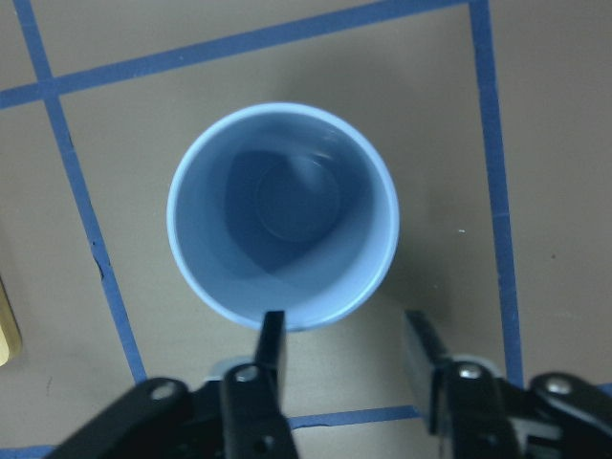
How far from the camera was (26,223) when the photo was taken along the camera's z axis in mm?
274

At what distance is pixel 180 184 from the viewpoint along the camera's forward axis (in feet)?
0.54

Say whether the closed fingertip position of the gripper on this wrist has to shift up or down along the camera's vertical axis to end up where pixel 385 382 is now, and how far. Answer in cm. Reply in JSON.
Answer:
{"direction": "down", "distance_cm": 5.9}

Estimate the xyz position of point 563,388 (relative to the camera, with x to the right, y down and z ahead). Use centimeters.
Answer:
(6.0, 3.8, 10.6)

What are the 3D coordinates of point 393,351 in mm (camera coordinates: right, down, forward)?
(49, 76, 276)

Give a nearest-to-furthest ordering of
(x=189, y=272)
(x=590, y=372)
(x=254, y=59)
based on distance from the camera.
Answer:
(x=189, y=272) → (x=254, y=59) → (x=590, y=372)

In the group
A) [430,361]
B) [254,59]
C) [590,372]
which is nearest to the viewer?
[430,361]

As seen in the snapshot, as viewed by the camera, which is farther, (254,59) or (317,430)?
(317,430)

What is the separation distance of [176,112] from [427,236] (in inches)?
6.21

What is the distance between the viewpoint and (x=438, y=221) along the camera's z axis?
0.829 ft

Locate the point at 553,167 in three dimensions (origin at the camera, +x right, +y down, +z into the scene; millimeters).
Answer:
(129, -32, 240)

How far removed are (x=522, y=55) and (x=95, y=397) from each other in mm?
335

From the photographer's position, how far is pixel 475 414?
0.10m

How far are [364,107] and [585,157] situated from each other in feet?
0.39

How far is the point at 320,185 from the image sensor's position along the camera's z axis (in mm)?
251

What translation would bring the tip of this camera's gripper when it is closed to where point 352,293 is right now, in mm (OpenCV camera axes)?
(4, -13, 18)

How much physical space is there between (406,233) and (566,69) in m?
0.12

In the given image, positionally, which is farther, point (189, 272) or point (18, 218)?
point (18, 218)

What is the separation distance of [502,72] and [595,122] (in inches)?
2.20

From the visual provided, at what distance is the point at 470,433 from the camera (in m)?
0.09

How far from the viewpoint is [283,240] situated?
25.9 centimetres

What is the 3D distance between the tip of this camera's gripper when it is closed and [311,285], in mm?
51

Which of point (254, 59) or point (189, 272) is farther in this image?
point (254, 59)

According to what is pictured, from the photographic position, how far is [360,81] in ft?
0.78

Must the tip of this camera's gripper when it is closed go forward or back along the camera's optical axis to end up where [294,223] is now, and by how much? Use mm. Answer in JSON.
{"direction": "forward", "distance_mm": 99}

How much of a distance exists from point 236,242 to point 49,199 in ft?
0.43

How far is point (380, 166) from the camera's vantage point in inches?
6.58
